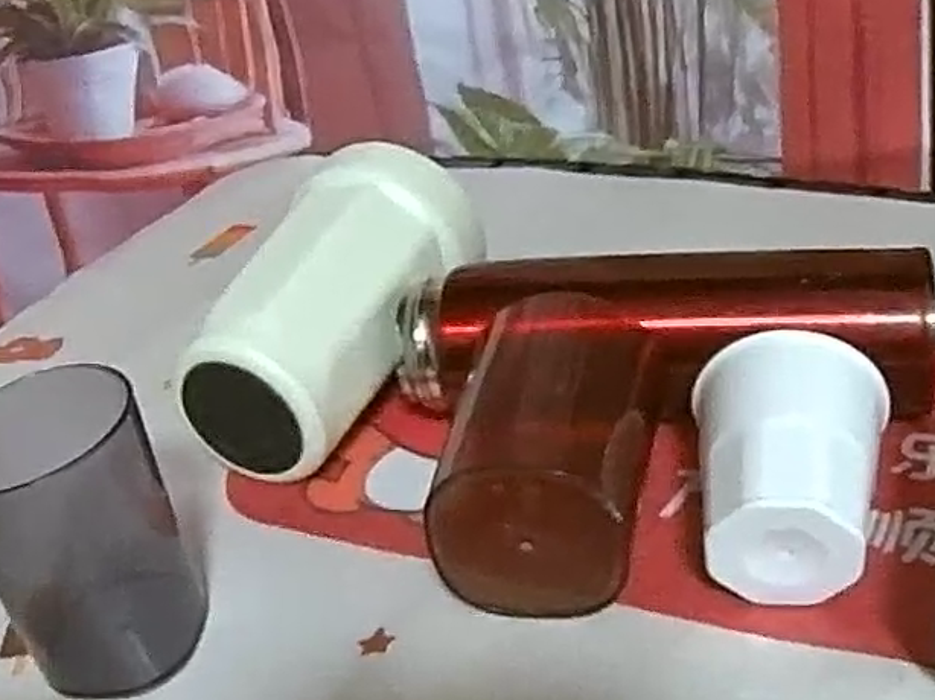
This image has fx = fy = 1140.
Which is longer, physically speaking: the small white cup located at (785, 466) or the cream bottle?
A. the cream bottle
B. the small white cup
A
Moving the smoky grey cup located at (73, 530) horizontally to reach the cream bottle: right or left?
A. left
B. right
B
Should the cream bottle go down or up in the frame in order to reach the amber cup located at (542, 477)?
A. up
B. down
B
